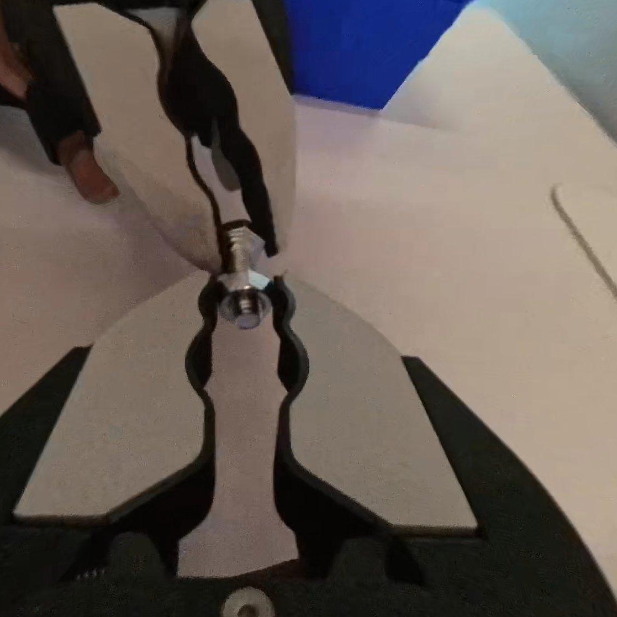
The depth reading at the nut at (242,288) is 12.9 cm.
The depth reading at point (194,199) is 13.3 cm.
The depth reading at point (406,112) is 41.5 cm.
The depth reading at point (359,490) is 6.8 cm.
